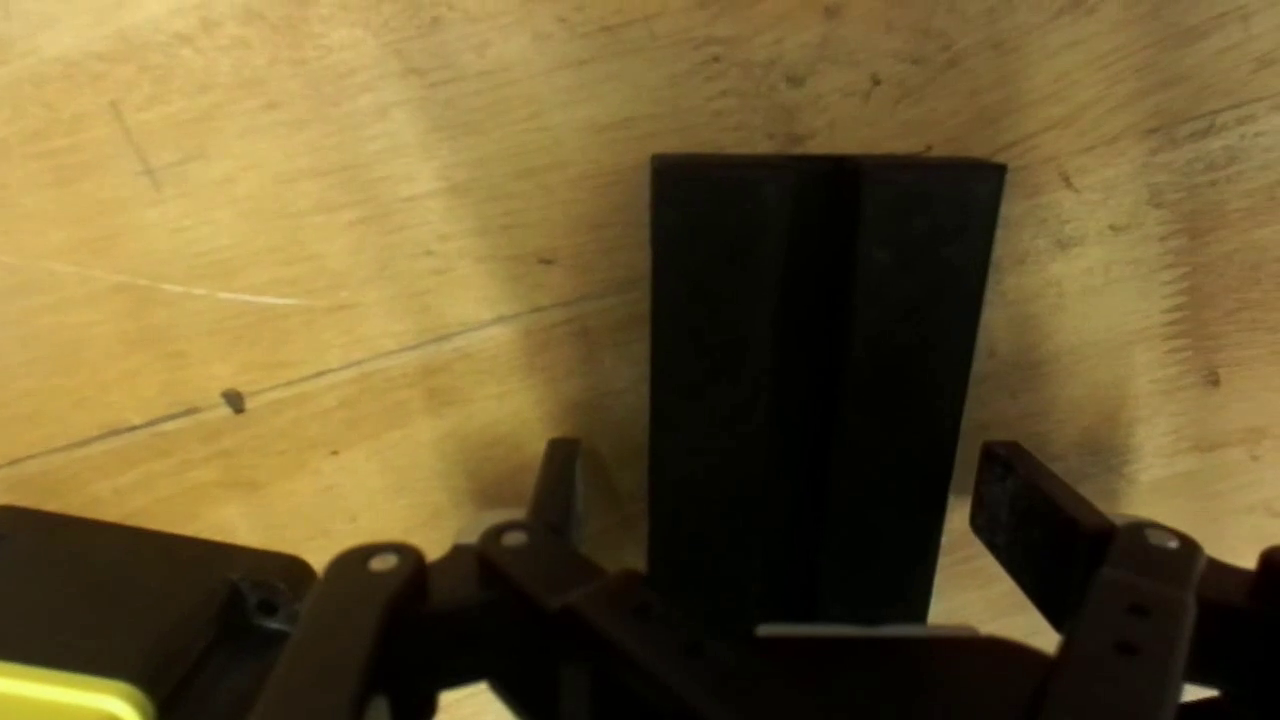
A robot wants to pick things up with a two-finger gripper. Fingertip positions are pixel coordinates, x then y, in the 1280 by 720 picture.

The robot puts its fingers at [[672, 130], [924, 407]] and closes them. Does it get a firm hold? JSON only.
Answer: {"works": false, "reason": "finger_hits_object"}

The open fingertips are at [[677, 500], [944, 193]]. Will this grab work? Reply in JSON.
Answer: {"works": false, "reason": "too_narrow"}

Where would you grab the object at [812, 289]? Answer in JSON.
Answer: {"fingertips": [[601, 392], [993, 395]]}

